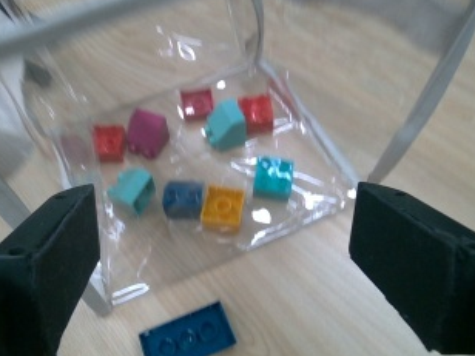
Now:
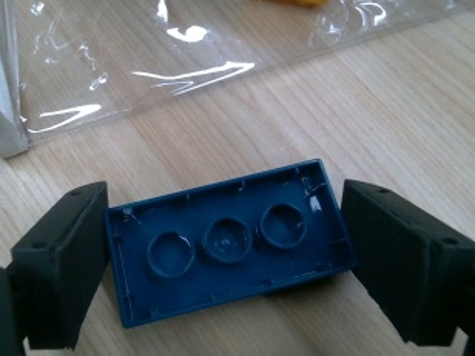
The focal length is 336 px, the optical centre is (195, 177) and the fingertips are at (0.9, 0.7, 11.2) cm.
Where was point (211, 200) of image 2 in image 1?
[180, 323]
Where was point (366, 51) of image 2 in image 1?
[258, 253]
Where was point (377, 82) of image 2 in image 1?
[263, 268]
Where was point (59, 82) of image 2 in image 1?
[122, 275]
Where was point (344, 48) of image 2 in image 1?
[249, 252]
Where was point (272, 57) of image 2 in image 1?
[215, 257]
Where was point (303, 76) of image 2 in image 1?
[229, 266]
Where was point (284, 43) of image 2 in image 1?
[220, 250]
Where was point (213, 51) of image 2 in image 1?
[188, 256]
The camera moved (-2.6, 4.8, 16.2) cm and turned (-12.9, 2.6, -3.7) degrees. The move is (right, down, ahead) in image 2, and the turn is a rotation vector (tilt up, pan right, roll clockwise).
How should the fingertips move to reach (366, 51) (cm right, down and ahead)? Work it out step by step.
Same point in image 1: (258, 253)
Lens distortion: small
Without the rotation = (258, 253) rotated by (12.9, -2.6, 3.7) degrees = (238, 179)
Parallax in x = 238 - 366 = -128 px
Pixels from centre = 238 - 195 = 43 px
Depth = (focal length * move right - pixels from centre * move ahead) / parallax = (336 * (-2.6) - 43 * 16.2) / (-128) = (-873.6 - 696.6) / (-128) = -1570.2 / (-128) = 12.3 cm
Right of the camera = (x - centre x) * depth / focal length = (366 - 195) * 12.3 / 336 = 6.3 cm
Down from the camera = (y - centre y) * depth / focal length = (51 - 177) * 12.3 / 336 = -4.6 cm
Offset = (right, down, depth) - fingertips = (6.3, -4.6, 12.3) - (0.9, 0.7, 11.2) = (5.4, -5.3, 1.1) cm
Would the fingertips close on that exact spot? no
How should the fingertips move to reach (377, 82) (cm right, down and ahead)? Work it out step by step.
Same point in image 1: (263, 268)
Lens distortion: small
Without the rotation = (263, 268) rotated by (12.9, -2.6, 3.7) degrees = (242, 193)
Parallax in x = 242 - 377 = -135 px
Pixels from centre = 242 - 195 = 47 px
Depth = (focal length * move right - pixels from centre * move ahead) / parallax = (336 * (-2.6) - 47 * 16.2) / (-135) = (-873.6 - 761.4) / (-135) = -1635 / (-135) = 12.1 cm
Right of the camera = (x - centre x) * depth / focal length = (377 - 195) * 12.1 / 336 = 6.6 cm
Down from the camera = (y - centre y) * depth / focal length = (82 - 177) * 12.1 / 336 = -3.4 cm
Offset = (right, down, depth) - fingertips = (6.6, -3.4, 12.1) - (0.9, 0.7, 11.2) = (5.7, -4.1, 0.9) cm
Would the fingertips close on that exact spot? no
